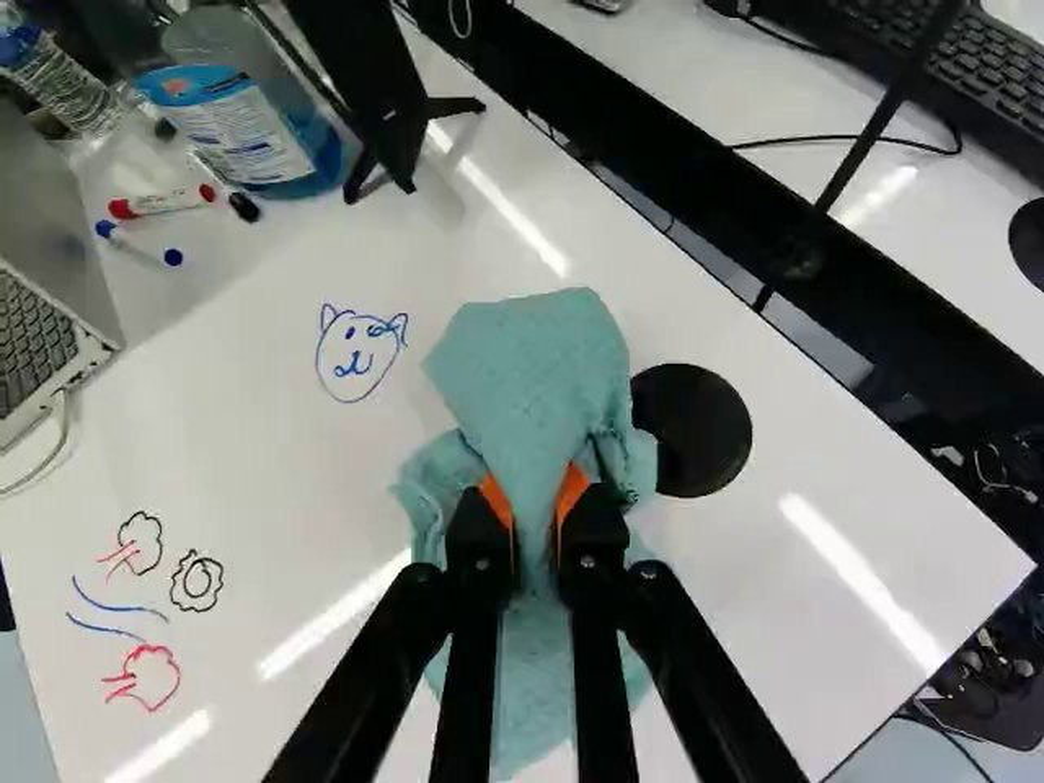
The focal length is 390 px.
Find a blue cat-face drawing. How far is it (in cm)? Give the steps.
Location: (356, 353)
Opposite edges: (354, 401), (364, 313)
Span in pixels = √((364 - 354)² + (401 - 313)²) = 89 px
True span ≈ 7.4 cm
Distance from the camera = focal length · true span / span in pixels = 390 · 7.4 / 89 = 32.4 cm
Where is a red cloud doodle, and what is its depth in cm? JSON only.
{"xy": [150, 676], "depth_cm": 26.7}
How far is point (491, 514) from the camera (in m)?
0.134
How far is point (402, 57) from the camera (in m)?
0.256
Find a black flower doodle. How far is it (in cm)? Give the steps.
Location: (196, 583)
Opposite edges: (184, 610), (209, 556)
Span in pixels = √((209 - 184)² + (610 - 556)²) = 60 px
True span ≈ 4.1 cm
Distance from the camera = focal length · true span / span in pixels = 390 · 4.1 / 60 = 26.6 cm
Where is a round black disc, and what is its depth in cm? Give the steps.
Location: (700, 429)
Opposite edges: (673, 365), (715, 490)
Span in pixels = √((715 - 673)² + (490 - 365)²) = 132 px
True span ≈ 8.7 cm
Distance from the camera = focal length · true span / span in pixels = 390 · 8.7 / 132 = 25.7 cm
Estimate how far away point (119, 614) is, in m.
0.282
